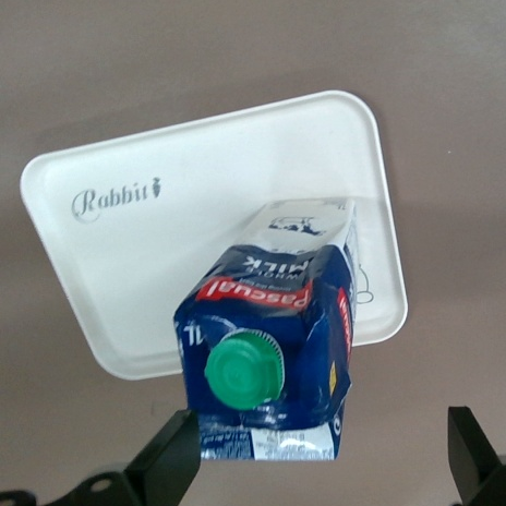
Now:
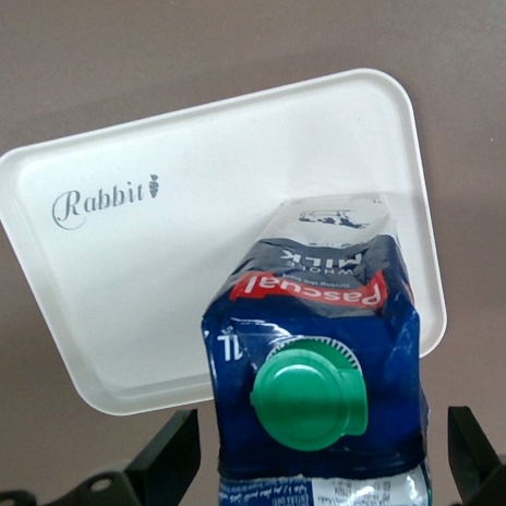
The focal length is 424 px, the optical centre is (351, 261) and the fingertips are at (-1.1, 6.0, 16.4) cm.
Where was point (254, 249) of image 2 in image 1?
[224, 255]
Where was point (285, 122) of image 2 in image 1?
[267, 135]
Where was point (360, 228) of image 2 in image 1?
[317, 235]
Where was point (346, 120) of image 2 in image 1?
[320, 134]
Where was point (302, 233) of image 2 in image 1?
[268, 240]
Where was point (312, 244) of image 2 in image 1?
[274, 250]
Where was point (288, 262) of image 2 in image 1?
[248, 268]
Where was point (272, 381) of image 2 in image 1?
[219, 361]
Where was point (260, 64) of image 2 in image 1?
[245, 85]
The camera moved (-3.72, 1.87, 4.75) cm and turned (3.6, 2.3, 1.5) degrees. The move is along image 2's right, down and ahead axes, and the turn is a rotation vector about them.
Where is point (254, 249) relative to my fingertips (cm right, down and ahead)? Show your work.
Match in image 1: (224, 255)
Lens distortion: small
With the camera's turn undone = (224, 255) rotated by (-3.6, -2.3, -1.5) degrees = (205, 285)
Disparity in x = 205 − 254 = -49 px
Pixels from centre = 205 − 351 = -146 px
Depth = (focal length × move right − pixels from centre × move ahead) / disparity = (424 × (-3.72) − (-146) × 4.75) / (-49) = (-1577.28 − (-693.5)) / (-49) = -883.78 / (-49) = 18.0 cm
Right of the camera = (x − centre x) × depth / focal length = (254 − 351) × 18.0 / 424 = -4.1 cm
Down from the camera = (y − centre y) × depth / focal length = (249 − 261) × 18.0 / 424 = -0.5 cm
Offset = (right, down, depth) − fingertips = (-4.1, -0.5, 18.0) − (-1.1, 6.0, 16.4) = (-3.0, -6.5, 1.6) cm
Between the fingers? no
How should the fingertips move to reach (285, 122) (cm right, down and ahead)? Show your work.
Match in image 1: (267, 135)
Lens distortion: small
With the camera's turn undone = (267, 135) rotated by (-3.6, -2.3, -1.5) degrees = (248, 165)
Disparity in y = 165 − 122 = 43 px
Pixels from centre = 165 − 261 = -96 px
Depth = (focal length × move down − pixels from centre × move ahead) / disparity = (424 × 1.87 − (-96) × 4.75) / 43 = (792.88 − (-456)) / 43 = 1248.88 / 43 = 29.0 cm
Right of the camera = (x − centre x) × depth / focal length = (285 − 351) × 29.0 / 424 = -4.5 cm
Down from the camera = (y − centre y) × depth / focal length = (122 − 261) × 29.0 / 424 = -9.5 cm
Offset = (right, down, depth) − fingertips = (-4.5, -9.5, 29.0) − (-1.1, 6.0, 16.4) = (-3.4, -15.5, 12.6) cm
Between the fingers? no
